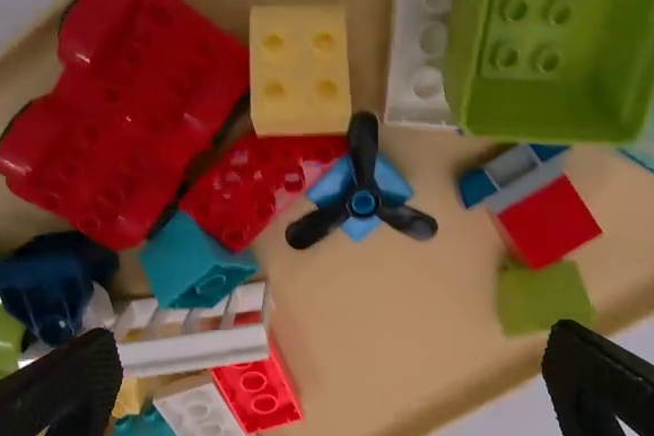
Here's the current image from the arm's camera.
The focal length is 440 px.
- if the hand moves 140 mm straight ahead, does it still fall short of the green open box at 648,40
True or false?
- false
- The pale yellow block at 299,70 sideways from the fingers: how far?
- Maybe 11 mm left.
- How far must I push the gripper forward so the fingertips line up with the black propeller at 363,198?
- Close to 82 mm.
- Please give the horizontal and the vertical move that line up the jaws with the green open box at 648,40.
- 100 mm right and 54 mm up, roughly.
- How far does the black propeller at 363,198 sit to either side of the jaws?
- Close to 12 mm right.
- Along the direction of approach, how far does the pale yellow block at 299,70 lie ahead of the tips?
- 79 mm or so.
